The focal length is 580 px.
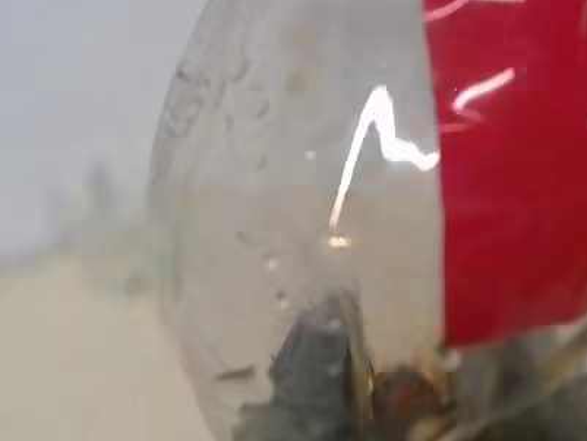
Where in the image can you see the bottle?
[451, 271]

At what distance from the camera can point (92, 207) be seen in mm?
460

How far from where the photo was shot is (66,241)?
46.0 centimetres

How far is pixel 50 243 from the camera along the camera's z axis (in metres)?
0.458

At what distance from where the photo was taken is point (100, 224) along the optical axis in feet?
1.526
